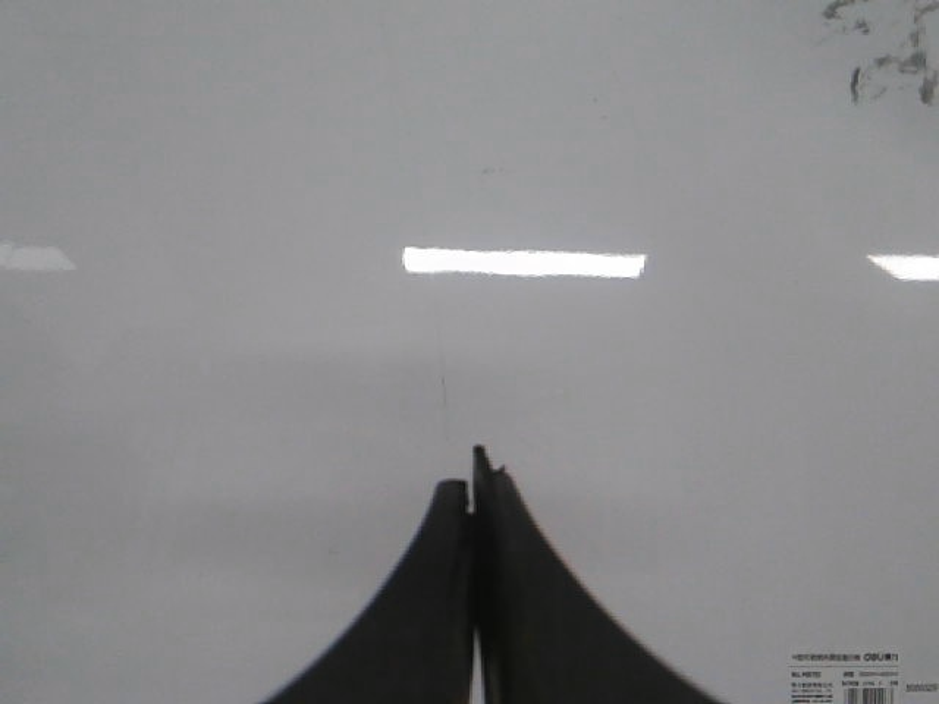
fingertip-to-small printed label sticker displacement (inches; count right and down and forward as positive): (6.4, 6.6, 5.4)
